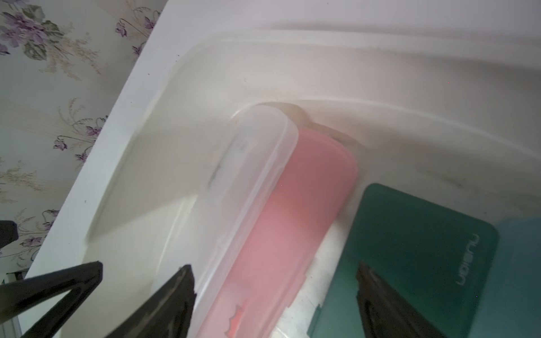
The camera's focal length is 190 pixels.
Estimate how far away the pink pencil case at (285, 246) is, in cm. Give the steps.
Actual size ≈ 5.9 cm
Edges: (252, 230), (311, 259)
Size in the image = √((311 − 252)² + (259 − 230)²) = 66 px
Depth = focal length × actual size ÷ size in the image = 190 × 5.9 ÷ 66 = 17.0 cm
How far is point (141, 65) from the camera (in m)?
0.318
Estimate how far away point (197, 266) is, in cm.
19.7
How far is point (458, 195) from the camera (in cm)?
12.4
